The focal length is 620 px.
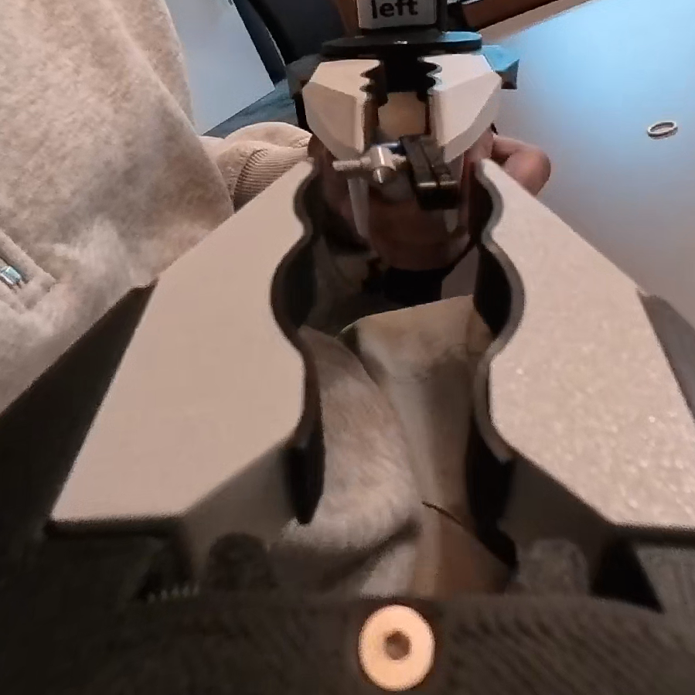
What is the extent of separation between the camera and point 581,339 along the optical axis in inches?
3.28

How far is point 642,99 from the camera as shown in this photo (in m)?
0.37

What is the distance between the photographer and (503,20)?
0.73m

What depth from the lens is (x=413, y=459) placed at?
240mm

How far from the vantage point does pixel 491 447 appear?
7.4 cm

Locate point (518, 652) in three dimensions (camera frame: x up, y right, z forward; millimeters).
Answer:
(-23, 14, 55)

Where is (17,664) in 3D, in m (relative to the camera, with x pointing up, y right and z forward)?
(-0.025, -0.027, 0.062)

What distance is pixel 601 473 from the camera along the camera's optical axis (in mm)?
70

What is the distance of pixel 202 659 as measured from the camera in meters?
0.06

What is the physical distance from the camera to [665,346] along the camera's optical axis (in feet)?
0.27

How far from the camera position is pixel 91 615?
6.4 centimetres

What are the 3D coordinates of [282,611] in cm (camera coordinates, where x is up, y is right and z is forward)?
(-2.1, -0.5, 5.9)
